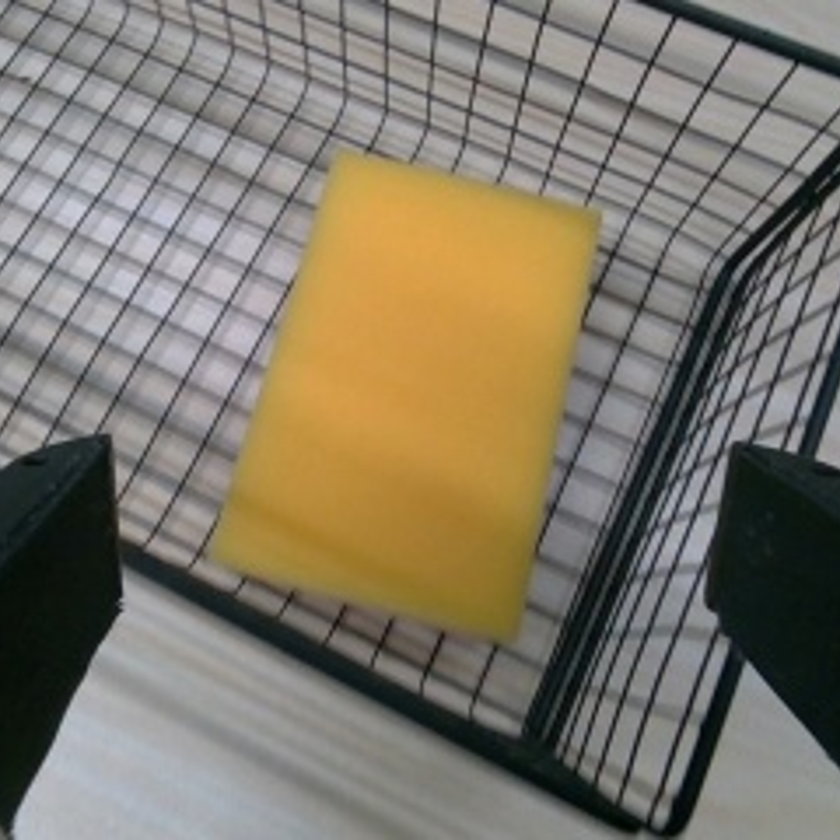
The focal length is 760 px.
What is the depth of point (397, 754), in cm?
18.3
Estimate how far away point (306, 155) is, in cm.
22.8
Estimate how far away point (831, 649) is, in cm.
7.4
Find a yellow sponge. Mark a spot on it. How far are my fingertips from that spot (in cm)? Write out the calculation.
Where the fingertips would meet: at (398, 464), depth ~ 11.2 cm
Yellow sponge: at (383, 512), depth ~ 16.4 cm
Ahead = object depth - fingertip depth = 16.4 - 11.2 = 5.2 cm
Right of the fingertips ~ 0.1 cm
Down from the fingertips ~ 1.4 cm
Total distance = sqrt(ahead**2 + right**2 + down**2) = sqrt(5.2**2 + 0.1**2 + 1.4**2) = 5.4 cm
